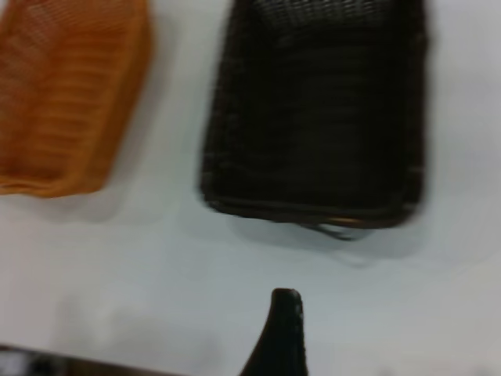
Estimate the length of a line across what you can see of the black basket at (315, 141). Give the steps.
Actual size ≈ 20.7 cm
Edges: (212, 111), (422, 115)
Size in pixels = √((422 − 212)² + (115 − 111)²) = 210 px
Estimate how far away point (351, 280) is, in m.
0.50
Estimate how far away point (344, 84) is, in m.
0.58
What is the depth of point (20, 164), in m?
0.67
